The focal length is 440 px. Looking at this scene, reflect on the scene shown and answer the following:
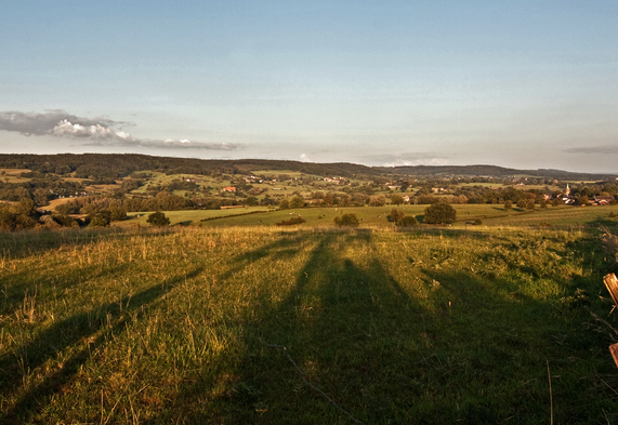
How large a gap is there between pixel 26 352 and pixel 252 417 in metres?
3.60

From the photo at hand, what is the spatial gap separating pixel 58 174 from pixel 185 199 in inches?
811

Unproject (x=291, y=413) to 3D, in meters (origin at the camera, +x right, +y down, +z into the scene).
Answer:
(-0.21, 2.28, 5.14)

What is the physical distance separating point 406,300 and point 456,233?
16.6 meters

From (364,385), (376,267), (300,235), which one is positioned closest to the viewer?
(364,385)

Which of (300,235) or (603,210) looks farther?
(603,210)

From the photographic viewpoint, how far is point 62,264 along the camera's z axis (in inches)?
532

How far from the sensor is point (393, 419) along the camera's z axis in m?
5.14

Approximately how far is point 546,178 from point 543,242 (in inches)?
2526

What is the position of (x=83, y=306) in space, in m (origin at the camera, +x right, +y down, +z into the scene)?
(-4.67, 1.95, 8.91)

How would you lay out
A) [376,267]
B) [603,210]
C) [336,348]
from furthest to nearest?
[603,210] → [376,267] → [336,348]

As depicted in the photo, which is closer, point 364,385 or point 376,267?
point 364,385

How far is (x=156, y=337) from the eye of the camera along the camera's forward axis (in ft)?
23.1

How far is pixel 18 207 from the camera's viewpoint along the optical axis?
34.9 m

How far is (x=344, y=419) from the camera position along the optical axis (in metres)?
5.05

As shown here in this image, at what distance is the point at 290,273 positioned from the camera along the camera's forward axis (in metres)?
13.1

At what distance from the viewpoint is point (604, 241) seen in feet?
56.2

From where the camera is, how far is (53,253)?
15.3 m

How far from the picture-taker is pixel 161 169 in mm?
74627

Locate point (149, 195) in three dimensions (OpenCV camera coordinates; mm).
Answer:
(-20634, -2239, 55357)

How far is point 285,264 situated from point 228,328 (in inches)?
268

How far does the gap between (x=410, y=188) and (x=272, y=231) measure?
49566 mm

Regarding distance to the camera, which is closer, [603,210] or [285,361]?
[285,361]
